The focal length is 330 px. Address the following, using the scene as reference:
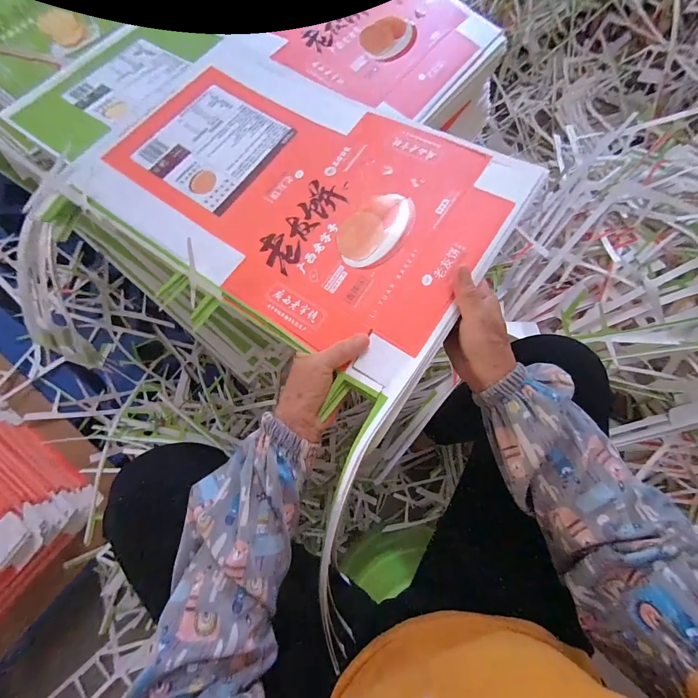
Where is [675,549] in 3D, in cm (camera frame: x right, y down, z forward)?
(25.8, 15.9, 26.0)

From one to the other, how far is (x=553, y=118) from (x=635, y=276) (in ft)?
2.594

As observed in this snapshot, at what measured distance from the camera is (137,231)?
1.242 feet

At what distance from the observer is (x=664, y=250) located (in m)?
0.521

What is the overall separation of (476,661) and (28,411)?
2.732 feet

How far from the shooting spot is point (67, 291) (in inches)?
26.97

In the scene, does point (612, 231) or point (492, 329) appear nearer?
point (492, 329)

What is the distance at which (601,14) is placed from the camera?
3.094ft

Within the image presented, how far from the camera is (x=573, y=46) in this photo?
98.2 centimetres

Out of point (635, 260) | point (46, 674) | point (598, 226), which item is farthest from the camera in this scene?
point (46, 674)

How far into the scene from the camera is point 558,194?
0.606 m

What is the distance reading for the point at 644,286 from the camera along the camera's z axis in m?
0.496

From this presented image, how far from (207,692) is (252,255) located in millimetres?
376

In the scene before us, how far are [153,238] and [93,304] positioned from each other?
439 mm

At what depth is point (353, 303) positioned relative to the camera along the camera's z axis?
349 mm

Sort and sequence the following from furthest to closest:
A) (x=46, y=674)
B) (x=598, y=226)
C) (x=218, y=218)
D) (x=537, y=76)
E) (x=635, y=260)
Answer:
1. (x=537, y=76)
2. (x=46, y=674)
3. (x=598, y=226)
4. (x=635, y=260)
5. (x=218, y=218)

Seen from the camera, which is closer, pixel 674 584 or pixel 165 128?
pixel 674 584

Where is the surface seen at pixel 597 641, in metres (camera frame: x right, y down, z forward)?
(0.217, 0.256, 0.288)

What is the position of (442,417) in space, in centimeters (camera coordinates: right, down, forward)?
(21.0, 15.4, 73.4)

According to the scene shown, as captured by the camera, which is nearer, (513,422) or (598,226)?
(513,422)

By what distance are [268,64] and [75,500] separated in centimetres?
76.6

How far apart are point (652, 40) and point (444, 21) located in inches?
35.28

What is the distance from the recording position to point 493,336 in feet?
1.035
